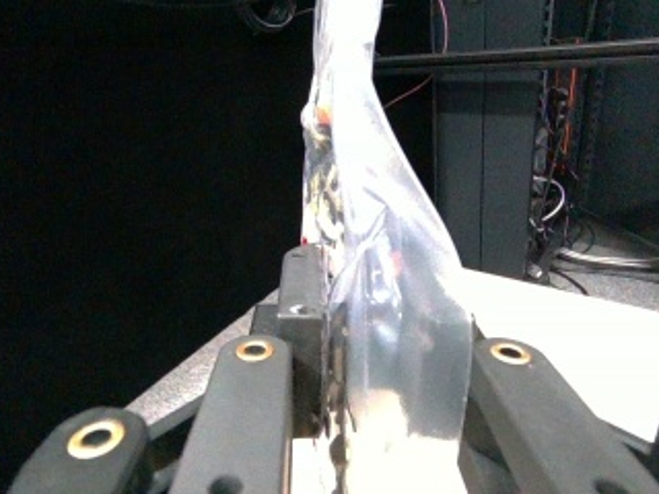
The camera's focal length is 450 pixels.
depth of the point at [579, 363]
32.0 cm
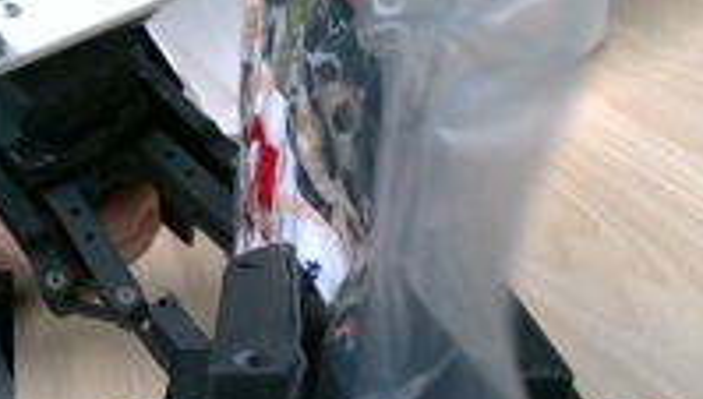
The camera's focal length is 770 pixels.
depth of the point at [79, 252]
23.2 cm
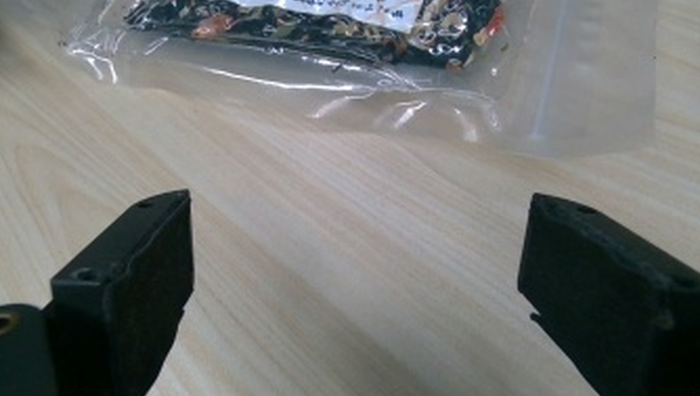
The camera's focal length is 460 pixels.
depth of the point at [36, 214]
17.6 cm
